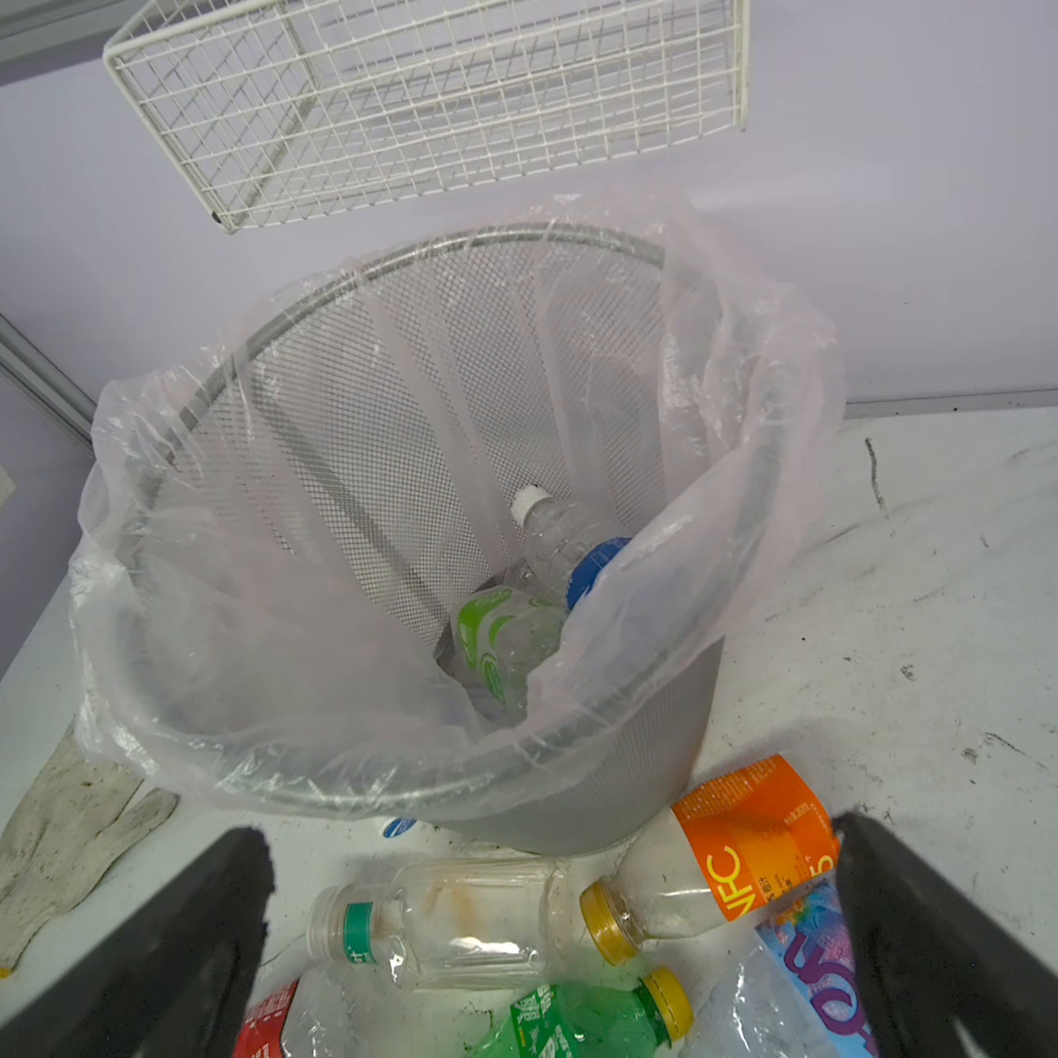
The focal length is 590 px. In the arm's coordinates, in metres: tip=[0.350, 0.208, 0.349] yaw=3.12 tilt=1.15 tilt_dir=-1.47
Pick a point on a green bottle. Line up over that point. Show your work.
Green bottle: at (568, 1019)
Spot straight below the gripper: (688, 967)
Error right in the picture ≈ -0.063 m
Error up in the picture ≈ -0.021 m
Picture right, in the arm's axes = (cos(yaw), sin(yaw)) = (cos(3.12), sin(3.12)) = (-1.000, 0.022)
Picture up, in the arm's axes = (-sin(yaw), cos(yaw)) = (-0.022, -1.000)
Move = error right × picture right + error up × picture up = -0.063 × (-1.000, 0.022) + (-0.021) × (-0.022, -1.000) = (0.063, 0.020) m
New position = tip + move = (0.350, 0.208) + (0.063, 0.020) = (0.413, 0.228) m
Length of the move = √(0.063² + 0.020²) = 0.066 m
Lined up to begin with (within 0.02 m)? 0.066 ≥ 0.02, so no
